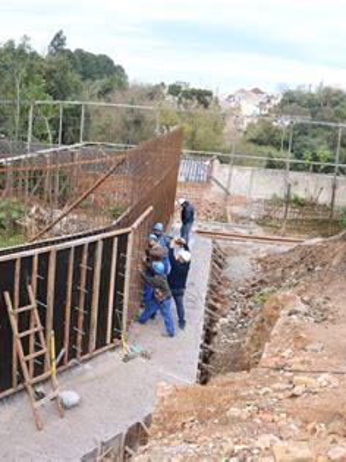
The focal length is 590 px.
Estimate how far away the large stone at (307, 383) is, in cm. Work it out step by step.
Endpoints: (292, 379), (319, 385)
True span ≈ 28.3 cm
Span in pixels = √((319 − 292)² + (385 − 379)²) = 28 px
Distance = focal length × true span ÷ span in pixels = 590 × 28.3 ÷ 28 = 596.3 cm
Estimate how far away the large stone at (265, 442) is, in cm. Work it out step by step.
Endpoints: (254, 441), (279, 441)
True span ≈ 20.7 cm
Span in pixels = 279 − 254 = 25 px
Distance = focal length × true span ÷ span in pixels = 590 × 20.7 ÷ 25 = 488.5 cm
